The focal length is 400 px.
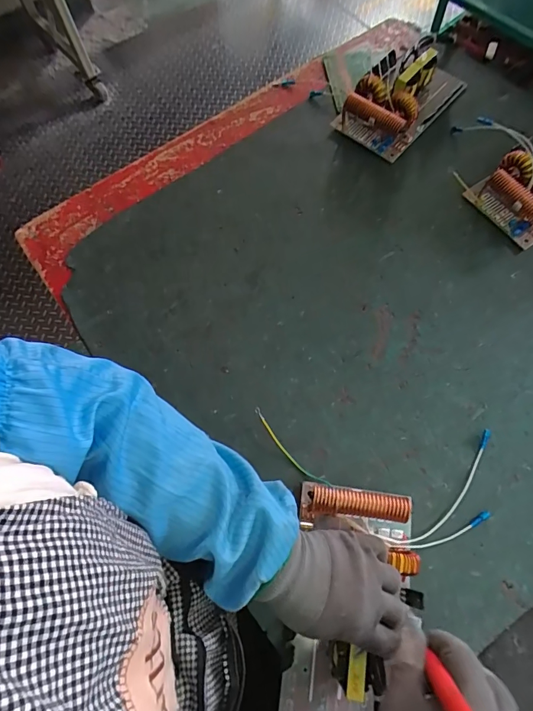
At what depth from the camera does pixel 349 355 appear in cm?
52.1

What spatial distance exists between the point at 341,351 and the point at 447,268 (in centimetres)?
19.9

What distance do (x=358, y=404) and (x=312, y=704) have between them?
0.308 metres

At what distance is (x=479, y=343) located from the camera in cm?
53.0

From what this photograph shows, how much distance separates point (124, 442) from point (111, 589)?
4.16 inches

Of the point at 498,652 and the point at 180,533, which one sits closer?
the point at 180,533

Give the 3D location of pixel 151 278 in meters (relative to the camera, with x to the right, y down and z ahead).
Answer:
(-0.159, -0.107, 0.559)

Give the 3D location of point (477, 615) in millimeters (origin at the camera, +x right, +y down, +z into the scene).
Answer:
(222, 273, 424)

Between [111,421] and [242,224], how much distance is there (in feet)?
1.270

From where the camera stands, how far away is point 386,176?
0.617m

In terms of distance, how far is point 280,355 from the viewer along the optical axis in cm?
52.2

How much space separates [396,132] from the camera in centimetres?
62.3

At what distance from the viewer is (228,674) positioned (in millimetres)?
322

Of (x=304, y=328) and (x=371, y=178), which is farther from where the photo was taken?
(x=371, y=178)

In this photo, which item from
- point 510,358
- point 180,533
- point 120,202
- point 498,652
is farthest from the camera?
point 120,202

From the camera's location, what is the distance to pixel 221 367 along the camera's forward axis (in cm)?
51.6

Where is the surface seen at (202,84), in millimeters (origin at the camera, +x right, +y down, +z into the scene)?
(-225, -960, 1428)

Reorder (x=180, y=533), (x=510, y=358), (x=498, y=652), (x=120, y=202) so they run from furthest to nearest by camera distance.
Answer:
(x=120, y=202), (x=510, y=358), (x=498, y=652), (x=180, y=533)

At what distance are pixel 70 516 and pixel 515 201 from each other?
636 millimetres

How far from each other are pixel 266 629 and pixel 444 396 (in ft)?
1.091

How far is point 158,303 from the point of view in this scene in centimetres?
54.8

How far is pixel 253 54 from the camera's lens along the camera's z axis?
1.586m
